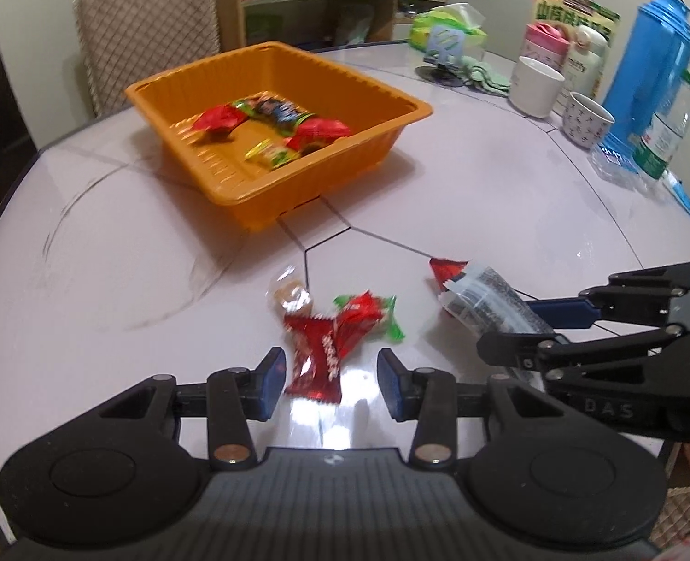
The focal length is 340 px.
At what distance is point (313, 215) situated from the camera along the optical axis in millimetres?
284

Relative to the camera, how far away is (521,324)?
18.0 centimetres

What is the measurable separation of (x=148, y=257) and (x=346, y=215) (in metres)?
0.17

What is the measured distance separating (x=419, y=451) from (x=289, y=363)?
15.7 cm

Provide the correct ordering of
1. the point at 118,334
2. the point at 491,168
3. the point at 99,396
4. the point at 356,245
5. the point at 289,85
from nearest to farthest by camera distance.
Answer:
the point at 99,396
the point at 118,334
the point at 356,245
the point at 491,168
the point at 289,85

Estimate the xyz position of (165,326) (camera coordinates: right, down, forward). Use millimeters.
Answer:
(-125, 33, 215)

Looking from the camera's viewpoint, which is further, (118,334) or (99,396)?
(118,334)

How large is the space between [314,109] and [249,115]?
79 millimetres

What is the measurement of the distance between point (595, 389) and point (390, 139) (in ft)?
0.88

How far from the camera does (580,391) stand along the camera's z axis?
10.0 centimetres

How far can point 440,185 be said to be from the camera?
1.065 ft

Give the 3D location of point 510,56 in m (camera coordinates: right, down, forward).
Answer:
(0.648, -0.854, 1.009)

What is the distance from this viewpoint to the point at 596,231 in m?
0.32

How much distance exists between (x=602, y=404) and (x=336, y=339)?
144 millimetres

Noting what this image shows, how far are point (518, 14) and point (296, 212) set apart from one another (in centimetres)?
128.9

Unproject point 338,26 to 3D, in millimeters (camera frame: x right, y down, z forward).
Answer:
(-19, -1058, 1150)

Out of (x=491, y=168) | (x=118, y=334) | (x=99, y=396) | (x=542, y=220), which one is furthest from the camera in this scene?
(x=491, y=168)

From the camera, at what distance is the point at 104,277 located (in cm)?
23.1

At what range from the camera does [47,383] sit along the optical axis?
0.570 feet

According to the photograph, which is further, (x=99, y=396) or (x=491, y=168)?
(x=491, y=168)

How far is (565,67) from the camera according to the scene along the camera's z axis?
43.7 cm

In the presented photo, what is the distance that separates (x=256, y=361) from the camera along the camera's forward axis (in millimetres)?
209

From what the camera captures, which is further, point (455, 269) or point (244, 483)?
point (455, 269)
